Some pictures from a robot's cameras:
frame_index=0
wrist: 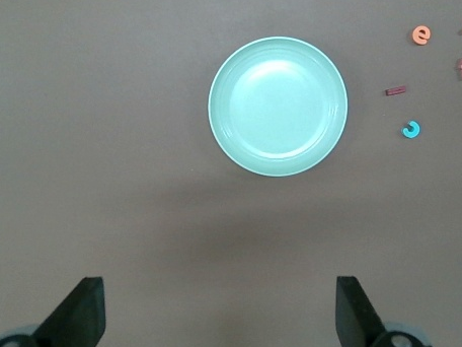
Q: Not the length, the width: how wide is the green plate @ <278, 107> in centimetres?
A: 19.8 cm
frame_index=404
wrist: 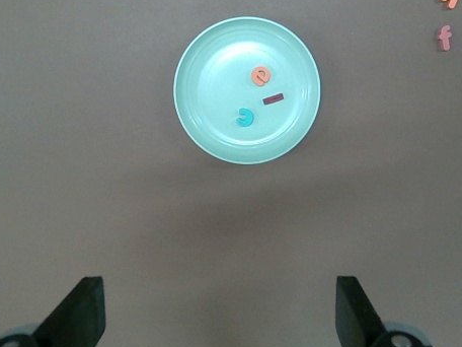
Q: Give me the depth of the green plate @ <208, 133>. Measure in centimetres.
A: 55.1 cm
